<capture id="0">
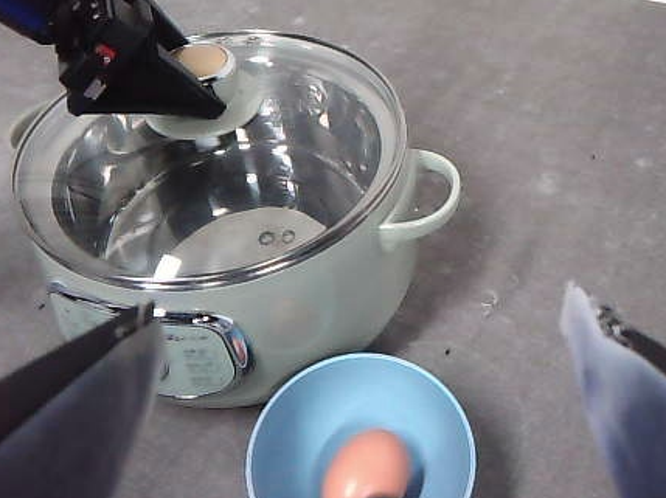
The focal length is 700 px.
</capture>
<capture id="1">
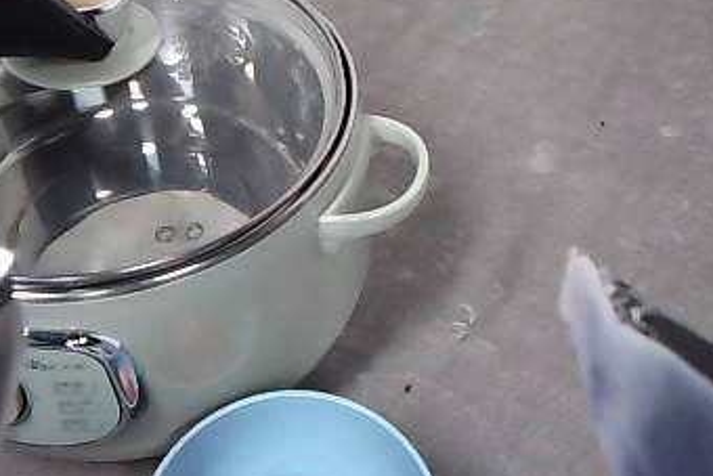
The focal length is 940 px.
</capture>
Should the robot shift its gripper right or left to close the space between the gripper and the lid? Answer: left
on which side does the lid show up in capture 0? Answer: left
